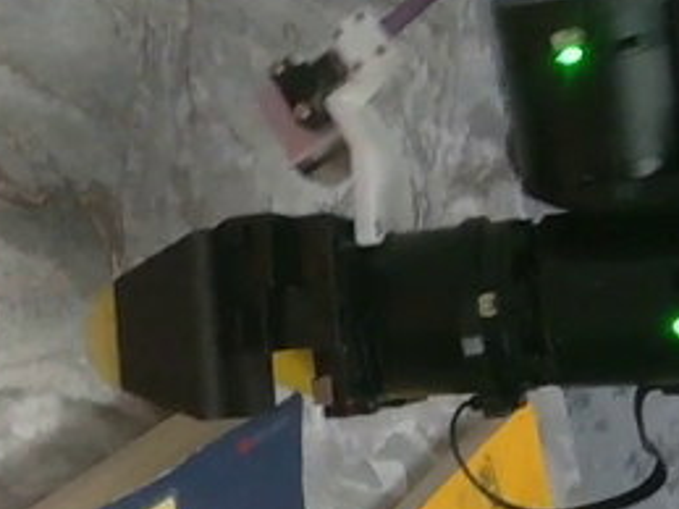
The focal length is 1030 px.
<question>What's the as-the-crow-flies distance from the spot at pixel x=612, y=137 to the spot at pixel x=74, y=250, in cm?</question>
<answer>20.2 centimeters</answer>
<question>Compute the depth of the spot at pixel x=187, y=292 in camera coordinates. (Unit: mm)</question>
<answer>314 millimeters</answer>
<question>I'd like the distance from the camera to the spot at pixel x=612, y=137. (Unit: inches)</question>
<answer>11.5 inches</answer>
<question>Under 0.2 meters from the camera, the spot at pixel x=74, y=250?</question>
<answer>no</answer>
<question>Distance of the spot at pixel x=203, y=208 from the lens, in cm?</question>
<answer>45.5 centimeters</answer>
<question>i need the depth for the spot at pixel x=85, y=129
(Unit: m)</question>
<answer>0.406 meters</answer>
